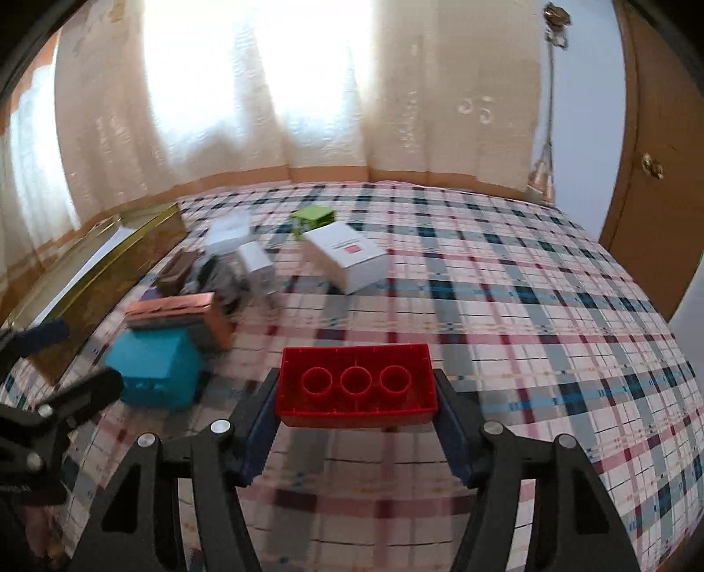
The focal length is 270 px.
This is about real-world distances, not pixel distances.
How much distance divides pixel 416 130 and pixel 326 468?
1.540 ft

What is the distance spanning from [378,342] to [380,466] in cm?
8.1

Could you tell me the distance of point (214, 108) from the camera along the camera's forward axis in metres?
0.371

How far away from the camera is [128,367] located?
0.384 ft

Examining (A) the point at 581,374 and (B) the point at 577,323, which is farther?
(B) the point at 577,323

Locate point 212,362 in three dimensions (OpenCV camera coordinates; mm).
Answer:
(-96, 40, 161)

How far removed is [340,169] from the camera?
43.9 cm

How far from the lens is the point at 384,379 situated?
10.6cm

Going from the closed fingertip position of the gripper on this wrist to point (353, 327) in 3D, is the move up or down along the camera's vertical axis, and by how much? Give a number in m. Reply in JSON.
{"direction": "up", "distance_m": 0.020}

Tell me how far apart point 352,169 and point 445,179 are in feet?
0.550

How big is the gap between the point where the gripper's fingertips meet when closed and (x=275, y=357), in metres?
0.064

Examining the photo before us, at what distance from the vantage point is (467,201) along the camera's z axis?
0.383m

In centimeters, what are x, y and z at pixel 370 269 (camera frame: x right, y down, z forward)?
(1.2, -2.7, 21.1)

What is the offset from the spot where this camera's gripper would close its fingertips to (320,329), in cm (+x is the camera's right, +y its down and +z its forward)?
(-2.5, -1.8, 5.6)

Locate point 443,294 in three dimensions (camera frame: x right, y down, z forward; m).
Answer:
(0.071, -0.007, 0.211)

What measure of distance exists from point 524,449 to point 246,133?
546mm

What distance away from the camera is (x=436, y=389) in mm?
98

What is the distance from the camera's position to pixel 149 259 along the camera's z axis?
0.842 ft

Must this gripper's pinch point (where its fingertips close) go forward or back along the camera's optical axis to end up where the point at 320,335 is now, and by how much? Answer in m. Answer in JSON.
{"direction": "forward", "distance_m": 0.051}

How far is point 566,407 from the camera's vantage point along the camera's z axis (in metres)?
0.124

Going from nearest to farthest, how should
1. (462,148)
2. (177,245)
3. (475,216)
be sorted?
(177,245) → (475,216) → (462,148)

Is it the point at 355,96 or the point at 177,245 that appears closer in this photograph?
the point at 177,245

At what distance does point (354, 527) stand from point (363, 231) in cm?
27.4

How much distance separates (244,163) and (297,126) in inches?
5.14

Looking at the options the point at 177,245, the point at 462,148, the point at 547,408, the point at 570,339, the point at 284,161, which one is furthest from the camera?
the point at 284,161

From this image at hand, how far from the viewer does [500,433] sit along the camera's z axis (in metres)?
0.067

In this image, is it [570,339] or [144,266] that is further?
[144,266]
